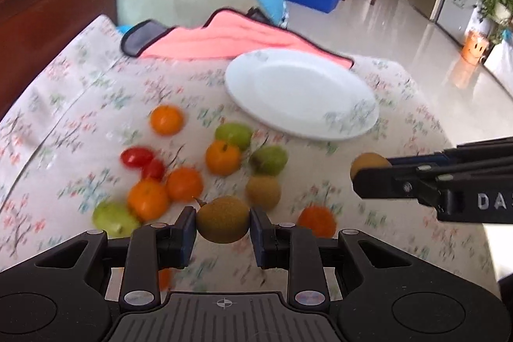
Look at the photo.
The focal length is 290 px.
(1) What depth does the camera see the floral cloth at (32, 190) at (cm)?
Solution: Around 22.6 centimetres.
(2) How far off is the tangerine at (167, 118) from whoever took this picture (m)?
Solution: Close to 0.279 metres.
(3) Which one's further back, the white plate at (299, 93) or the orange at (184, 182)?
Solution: My answer is the white plate.
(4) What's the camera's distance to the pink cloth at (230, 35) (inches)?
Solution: Depth: 16.7 inches.
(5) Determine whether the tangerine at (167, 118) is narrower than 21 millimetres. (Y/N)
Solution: N
